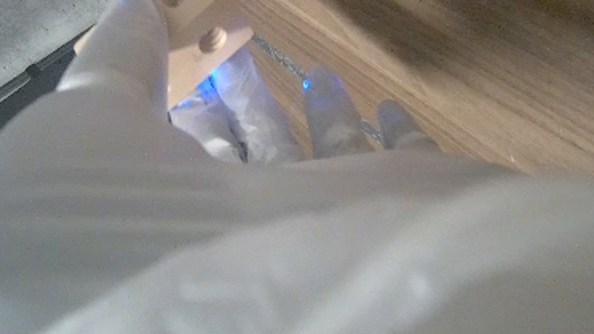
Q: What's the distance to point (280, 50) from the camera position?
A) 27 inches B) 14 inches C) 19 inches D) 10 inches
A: B
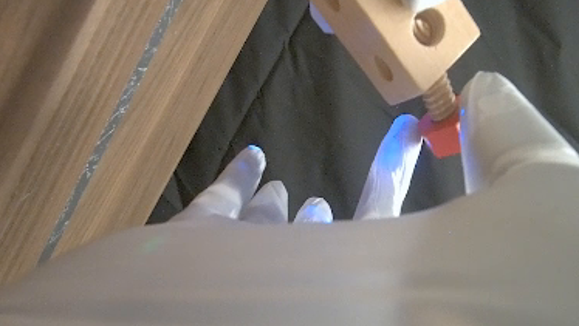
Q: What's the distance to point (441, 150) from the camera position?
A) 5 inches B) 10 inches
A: A
